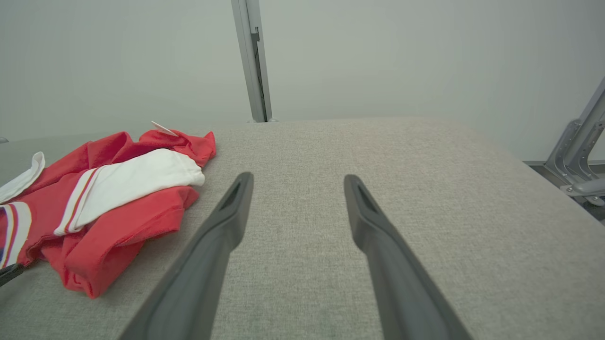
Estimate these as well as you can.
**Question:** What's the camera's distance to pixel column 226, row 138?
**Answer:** Around 14.6 in.

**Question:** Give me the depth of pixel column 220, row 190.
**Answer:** Around 10.2 in.

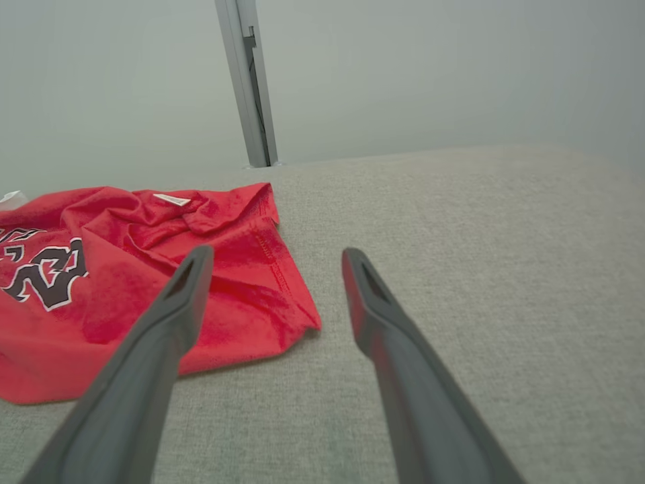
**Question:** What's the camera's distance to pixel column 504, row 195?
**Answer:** Around 11.9 in.

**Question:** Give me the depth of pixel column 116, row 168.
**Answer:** Around 27.0 in.

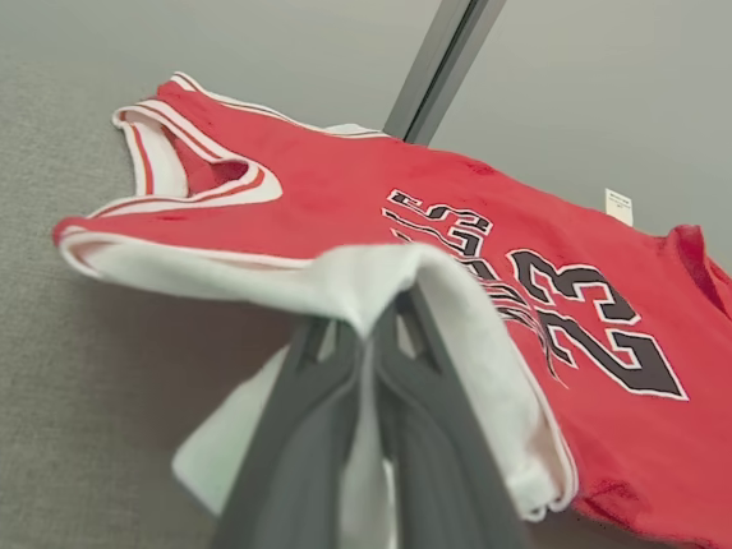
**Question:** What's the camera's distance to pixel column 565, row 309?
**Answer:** Around 12.6 in.

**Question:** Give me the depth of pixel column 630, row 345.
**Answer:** Around 12.5 in.

